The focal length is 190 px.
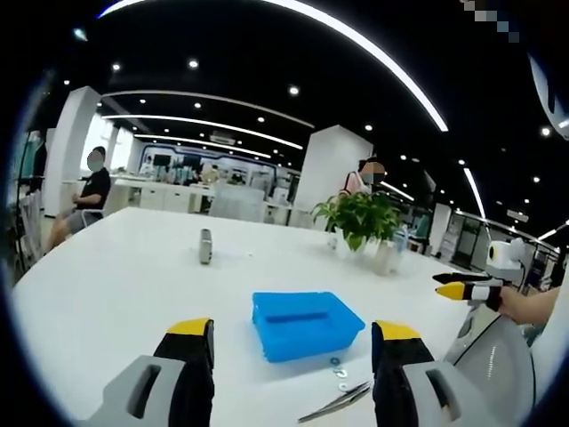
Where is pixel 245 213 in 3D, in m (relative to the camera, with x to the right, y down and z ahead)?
(-0.453, -0.163, 1.683)

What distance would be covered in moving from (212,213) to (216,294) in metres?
1.327

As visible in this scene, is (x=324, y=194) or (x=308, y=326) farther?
(x=324, y=194)

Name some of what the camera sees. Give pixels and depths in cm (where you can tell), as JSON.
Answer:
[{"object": "metal tweezers", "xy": [338, 402]}, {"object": "container", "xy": [306, 322], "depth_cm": 33.0}]

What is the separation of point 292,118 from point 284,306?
3909 mm

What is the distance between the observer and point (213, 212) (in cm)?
152.4

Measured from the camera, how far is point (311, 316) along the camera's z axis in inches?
13.81

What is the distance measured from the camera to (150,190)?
1926 millimetres

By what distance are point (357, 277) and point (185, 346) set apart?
645 mm

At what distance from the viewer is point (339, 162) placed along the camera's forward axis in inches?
121.50

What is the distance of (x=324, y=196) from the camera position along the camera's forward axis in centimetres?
306.9

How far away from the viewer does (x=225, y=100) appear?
285.0 centimetres

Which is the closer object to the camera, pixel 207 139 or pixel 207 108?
pixel 207 108

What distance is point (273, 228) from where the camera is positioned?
112.0 cm

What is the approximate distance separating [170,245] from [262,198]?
130.5 cm

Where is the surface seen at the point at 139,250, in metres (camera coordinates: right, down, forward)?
(-0.446, 0.056, 0.397)

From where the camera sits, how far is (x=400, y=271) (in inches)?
31.64

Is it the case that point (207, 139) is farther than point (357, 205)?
Yes
